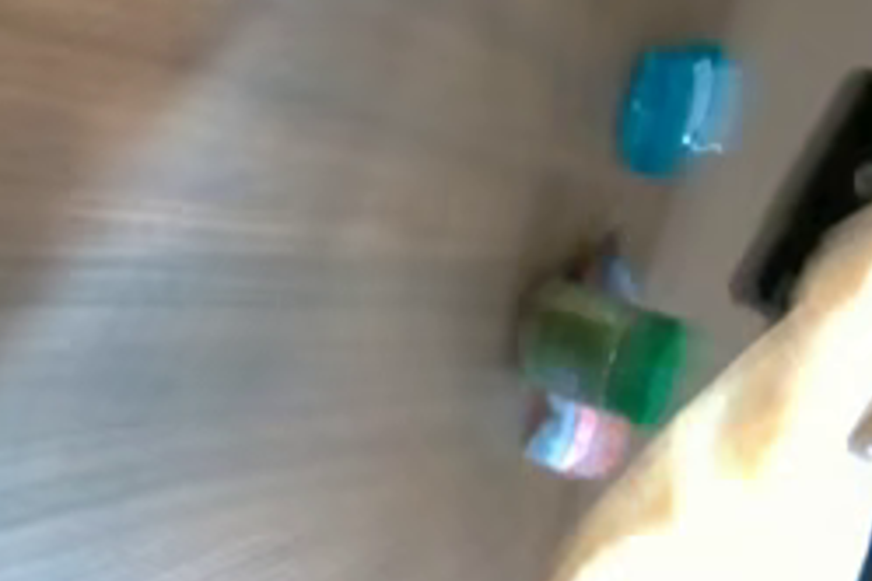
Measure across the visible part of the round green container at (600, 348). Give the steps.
Real size ≈ 5.5 cm
Edge pixels: (584, 400), (620, 301)
Size in pixels = √((620 - 584)² + (400 - 301)²) = 105 px
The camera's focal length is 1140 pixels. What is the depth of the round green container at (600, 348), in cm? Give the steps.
Distance = focal length · real size / size in pixels = 1140 · 5.5 / 105 = 59.7 cm
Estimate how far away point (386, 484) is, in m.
0.52
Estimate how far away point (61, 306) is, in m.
0.30
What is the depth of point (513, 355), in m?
0.62
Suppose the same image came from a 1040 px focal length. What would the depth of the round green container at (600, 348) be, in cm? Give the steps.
Distance = focal length · real size / size in pixels = 1040 · 5.5 / 105 = 54.5 cm
